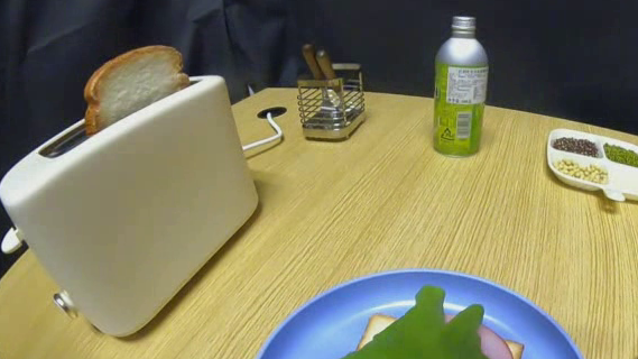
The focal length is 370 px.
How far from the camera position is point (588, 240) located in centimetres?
27.5

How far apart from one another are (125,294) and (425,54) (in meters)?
0.735

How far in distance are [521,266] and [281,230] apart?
23.2 centimetres

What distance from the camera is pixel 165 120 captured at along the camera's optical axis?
263 millimetres

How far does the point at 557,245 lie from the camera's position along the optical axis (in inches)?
10.94

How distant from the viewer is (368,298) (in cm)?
24.1

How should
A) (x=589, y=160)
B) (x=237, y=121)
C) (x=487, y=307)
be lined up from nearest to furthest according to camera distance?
(x=487, y=307)
(x=589, y=160)
(x=237, y=121)

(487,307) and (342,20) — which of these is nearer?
(487,307)

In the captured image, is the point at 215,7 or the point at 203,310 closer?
the point at 203,310

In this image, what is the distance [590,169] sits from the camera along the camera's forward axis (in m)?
0.364

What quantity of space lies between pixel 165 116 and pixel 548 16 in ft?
2.111

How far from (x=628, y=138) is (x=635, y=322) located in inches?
18.03

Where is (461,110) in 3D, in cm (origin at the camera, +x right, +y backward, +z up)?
(16.6, -41.7, 10.0)

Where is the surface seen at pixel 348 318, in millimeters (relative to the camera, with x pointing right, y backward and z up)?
(16, -234, -107)

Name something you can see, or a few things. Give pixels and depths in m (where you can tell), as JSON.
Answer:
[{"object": "leafy greens", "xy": [424, 350]}, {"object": "table", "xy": [399, 205], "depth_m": 0.376}, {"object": "toaster", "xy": [131, 205], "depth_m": 0.250}]

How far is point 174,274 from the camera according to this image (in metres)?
0.291

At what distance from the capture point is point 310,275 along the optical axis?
0.992ft

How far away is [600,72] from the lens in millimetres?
505
